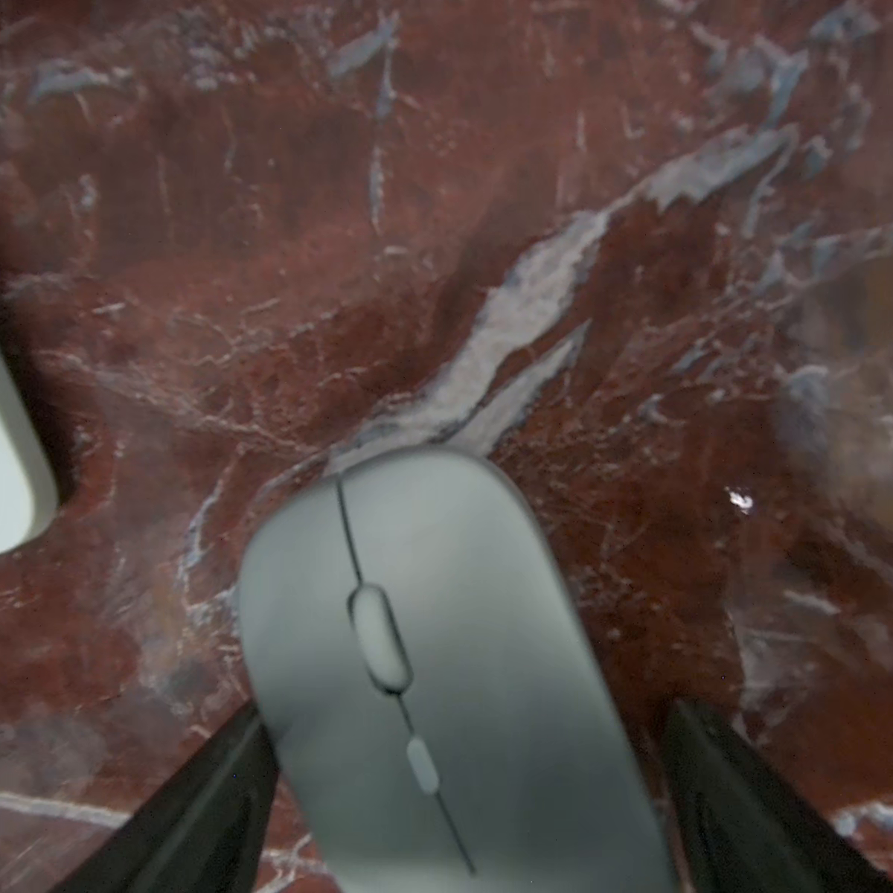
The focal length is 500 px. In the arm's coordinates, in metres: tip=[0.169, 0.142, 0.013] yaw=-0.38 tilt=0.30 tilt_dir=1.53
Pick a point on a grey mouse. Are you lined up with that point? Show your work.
Grey mouse: pixel (440, 714)
Going straight down, the gripper lands at: (474, 725)
Gap right in the image ~ -0.004 m
Gap up in the image ~ 0.009 m
Image right, in the arm's axes = (cos(yaw), sin(yaw)) = (cos(-0.38), sin(-0.38)) = (0.929, -0.371)
Image up, in the arm's axes = (-sin(yaw), cos(yaw)) = (0.371, 0.929)
Move = gap right * image right + gap up * image up = -0.004 * (0.929, -0.371) + 0.009 * (0.371, 0.929) = (0.000, 0.010) m
Target = tip + move = (0.169, 0.142) + (0.000, 0.010) = (0.169, 0.152) m
Length of the move = sqrt(0.000**2 + 0.010**2) = 0.010 m
Lined up (within 0.02 m)? 0.010 < 0.02, so yes
